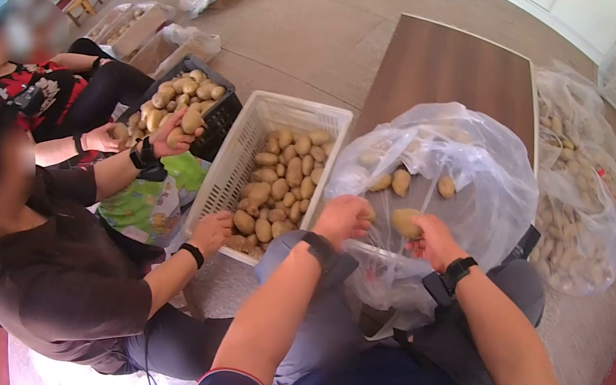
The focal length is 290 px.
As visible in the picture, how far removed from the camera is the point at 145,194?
668 mm

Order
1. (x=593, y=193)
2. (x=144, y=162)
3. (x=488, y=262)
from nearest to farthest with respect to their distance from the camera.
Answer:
(x=488, y=262)
(x=144, y=162)
(x=593, y=193)

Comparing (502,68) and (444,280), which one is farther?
(502,68)

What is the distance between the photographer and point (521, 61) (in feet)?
2.699

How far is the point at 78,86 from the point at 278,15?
1080 millimetres

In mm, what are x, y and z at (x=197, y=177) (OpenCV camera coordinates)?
(-334, -52, 839)

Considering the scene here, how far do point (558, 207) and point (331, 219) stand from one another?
930 millimetres

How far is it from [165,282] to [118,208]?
0.271 meters

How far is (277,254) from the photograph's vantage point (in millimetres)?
527

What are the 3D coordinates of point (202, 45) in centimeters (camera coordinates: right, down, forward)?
(-49.3, -68.5, 115.9)

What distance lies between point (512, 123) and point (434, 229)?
55.7 cm

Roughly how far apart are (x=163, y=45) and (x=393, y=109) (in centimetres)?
135.8

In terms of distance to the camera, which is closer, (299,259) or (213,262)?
(299,259)

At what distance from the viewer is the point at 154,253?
0.769 meters

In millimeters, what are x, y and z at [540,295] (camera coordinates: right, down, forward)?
(445, 186, 399)

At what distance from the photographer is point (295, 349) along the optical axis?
0.487 m

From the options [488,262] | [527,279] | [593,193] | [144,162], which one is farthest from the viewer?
[593,193]

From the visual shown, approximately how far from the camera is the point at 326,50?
1266 mm

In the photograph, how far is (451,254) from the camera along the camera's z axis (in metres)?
0.458

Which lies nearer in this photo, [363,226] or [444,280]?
[444,280]

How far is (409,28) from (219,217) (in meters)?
0.901

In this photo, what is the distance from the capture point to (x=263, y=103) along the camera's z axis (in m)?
0.904

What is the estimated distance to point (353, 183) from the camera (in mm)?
631
